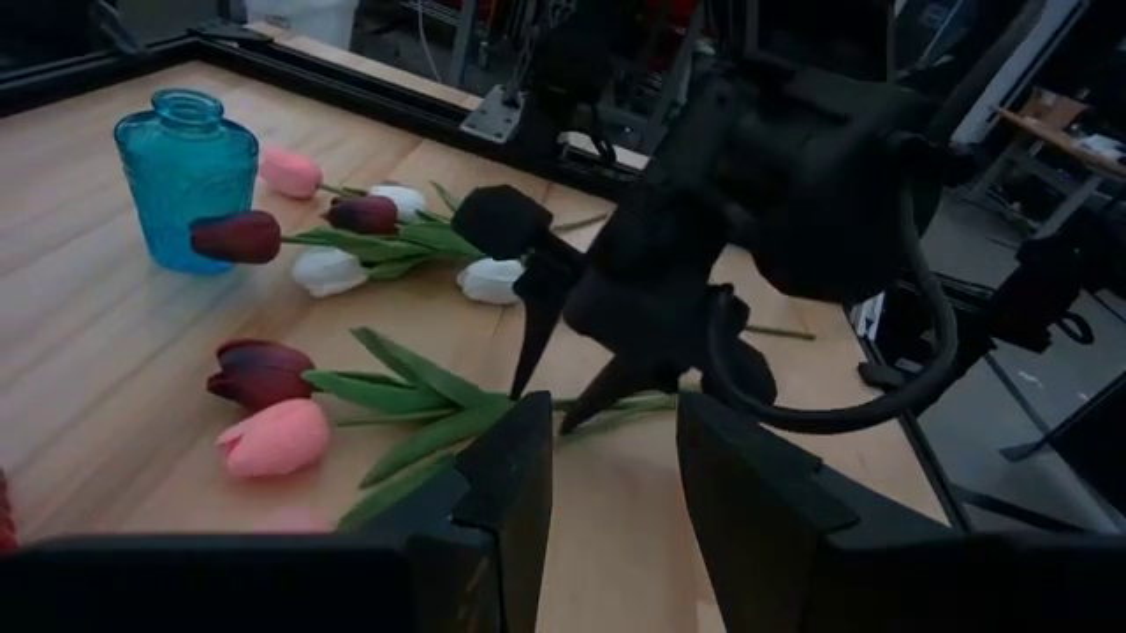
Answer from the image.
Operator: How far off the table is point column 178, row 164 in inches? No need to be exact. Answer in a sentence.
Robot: Point column 178, row 164 is 3 in above the table.
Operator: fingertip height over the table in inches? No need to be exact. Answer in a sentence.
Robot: The fingertips are 7 in off the table.
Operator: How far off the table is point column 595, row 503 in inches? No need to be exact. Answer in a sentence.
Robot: Measured up from the table, point column 595, row 503 is at 0 in.
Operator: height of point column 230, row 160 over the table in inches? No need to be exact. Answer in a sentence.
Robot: Measured up from the table, point column 230, row 160 is at 3 in.
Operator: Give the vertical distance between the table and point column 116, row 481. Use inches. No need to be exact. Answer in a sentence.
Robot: Relative to the table, the height of point column 116, row 481 is 0 in.
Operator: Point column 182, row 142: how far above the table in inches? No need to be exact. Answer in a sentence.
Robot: Measured up from the table, point column 182, row 142 is at 3 in.
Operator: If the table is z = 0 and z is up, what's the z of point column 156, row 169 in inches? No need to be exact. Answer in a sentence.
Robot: Point column 156, row 169 is 3 in above the table.
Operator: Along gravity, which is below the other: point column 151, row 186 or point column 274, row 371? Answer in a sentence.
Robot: Of point column 151, row 186 and point column 274, row 371, point column 274, row 371 is lower.
